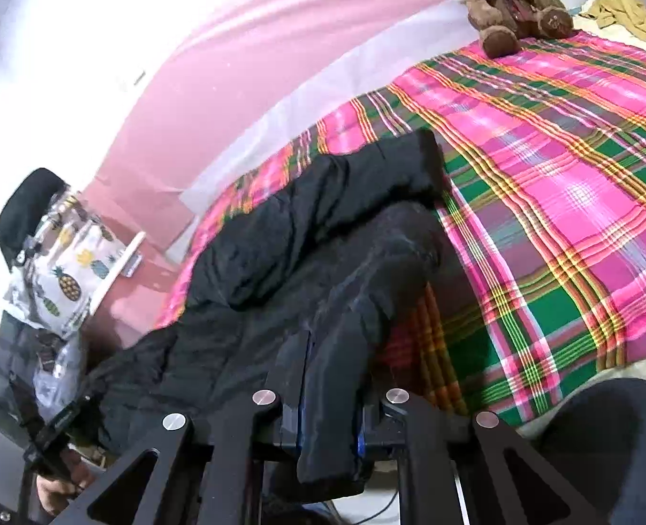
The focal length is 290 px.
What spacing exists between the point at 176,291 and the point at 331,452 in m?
0.795

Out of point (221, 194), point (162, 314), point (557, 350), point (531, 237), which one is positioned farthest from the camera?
point (221, 194)

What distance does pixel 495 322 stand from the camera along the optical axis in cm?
19.6

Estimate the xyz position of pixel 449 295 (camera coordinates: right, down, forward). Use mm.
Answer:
(112, 29, 242)

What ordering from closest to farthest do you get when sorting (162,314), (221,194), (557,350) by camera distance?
(557,350), (162,314), (221,194)

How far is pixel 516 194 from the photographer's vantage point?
26.1cm

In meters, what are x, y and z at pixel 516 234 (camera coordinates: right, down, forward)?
(0.181, -0.027, 0.232)

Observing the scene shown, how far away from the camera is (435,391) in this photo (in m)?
0.195

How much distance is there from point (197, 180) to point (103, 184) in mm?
592

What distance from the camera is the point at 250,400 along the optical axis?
7.6 cm

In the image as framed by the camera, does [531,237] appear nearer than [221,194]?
Yes

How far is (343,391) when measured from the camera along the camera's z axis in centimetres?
8.0

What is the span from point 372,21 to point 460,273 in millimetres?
913

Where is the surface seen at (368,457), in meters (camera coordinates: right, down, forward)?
(0.012, 0.051, 0.064)

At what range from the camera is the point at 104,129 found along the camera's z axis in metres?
0.965

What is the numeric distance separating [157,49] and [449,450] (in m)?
1.289

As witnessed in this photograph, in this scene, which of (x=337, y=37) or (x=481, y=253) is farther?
(x=337, y=37)

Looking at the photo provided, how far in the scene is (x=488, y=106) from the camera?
0.421 metres

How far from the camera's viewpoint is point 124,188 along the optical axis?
3.874 ft

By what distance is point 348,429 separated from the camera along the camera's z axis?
7.2 cm

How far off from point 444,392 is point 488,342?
50 millimetres

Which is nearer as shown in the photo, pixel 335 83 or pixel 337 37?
pixel 337 37

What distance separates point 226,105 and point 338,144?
20.71 inches
